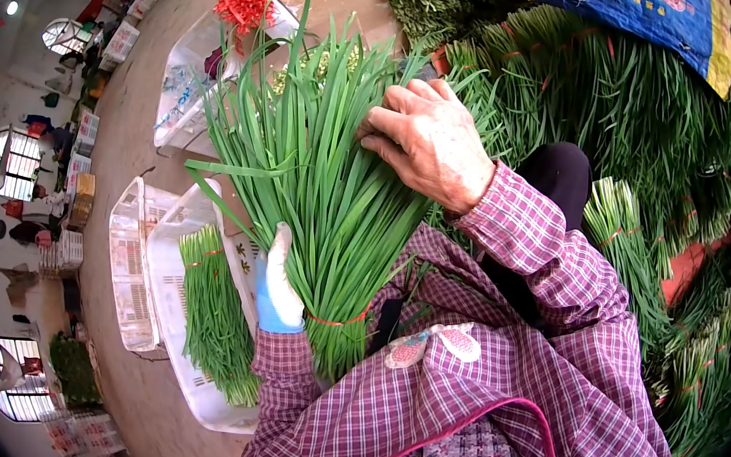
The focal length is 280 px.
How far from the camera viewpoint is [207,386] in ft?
2.320

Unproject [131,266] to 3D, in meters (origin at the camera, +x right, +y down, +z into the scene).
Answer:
(-1.149, 0.207, 1.016)

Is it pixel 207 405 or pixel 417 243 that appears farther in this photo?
pixel 207 405

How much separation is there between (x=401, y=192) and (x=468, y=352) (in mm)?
188

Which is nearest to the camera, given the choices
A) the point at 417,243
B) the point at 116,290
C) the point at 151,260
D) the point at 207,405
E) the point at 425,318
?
the point at 425,318

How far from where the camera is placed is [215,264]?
801 mm

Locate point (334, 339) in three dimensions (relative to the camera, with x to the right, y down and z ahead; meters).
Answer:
(-0.041, 0.151, 0.357)

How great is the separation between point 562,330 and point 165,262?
3.544 feet

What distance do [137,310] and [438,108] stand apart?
143.1 centimetres

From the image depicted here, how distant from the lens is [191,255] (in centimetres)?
83.2

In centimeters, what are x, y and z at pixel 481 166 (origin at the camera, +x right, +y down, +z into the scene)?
(9.3, -4.9, 20.8)

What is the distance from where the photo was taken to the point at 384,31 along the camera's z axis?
73.9 centimetres

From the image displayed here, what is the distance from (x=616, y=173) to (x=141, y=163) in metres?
2.432

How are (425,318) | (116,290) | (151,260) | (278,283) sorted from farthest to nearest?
1. (116,290)
2. (151,260)
3. (425,318)
4. (278,283)

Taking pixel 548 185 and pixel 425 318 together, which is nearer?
pixel 548 185

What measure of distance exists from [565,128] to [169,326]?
4.202 feet

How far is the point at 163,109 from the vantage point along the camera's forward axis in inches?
33.42

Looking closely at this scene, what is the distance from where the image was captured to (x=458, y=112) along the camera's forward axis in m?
0.213

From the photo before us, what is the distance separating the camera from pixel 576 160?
0.313 metres

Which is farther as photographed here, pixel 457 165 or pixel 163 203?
pixel 163 203

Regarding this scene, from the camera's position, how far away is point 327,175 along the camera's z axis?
284 mm

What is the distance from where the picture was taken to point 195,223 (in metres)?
0.819

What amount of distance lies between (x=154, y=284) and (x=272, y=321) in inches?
28.96
